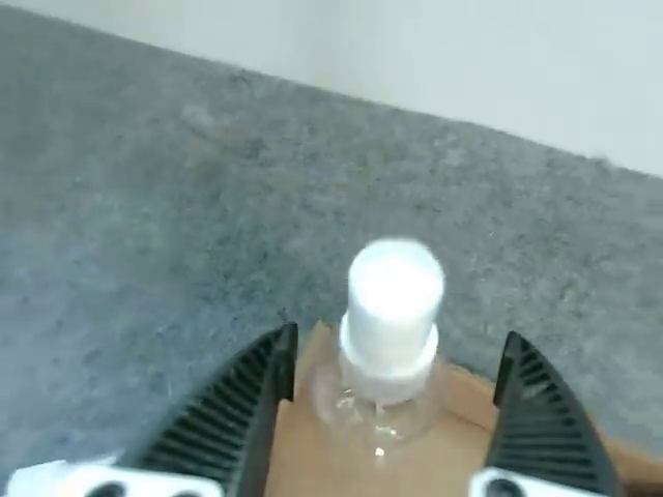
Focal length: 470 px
- camera depth of the spot at [311, 149] (centimeters): 28.2
- closest to lens, the spot at [192, 437] or the spot at [51, 338]: spot at [192, 437]
- the spot at [381, 35] depth estimate (centimeters): 26.3
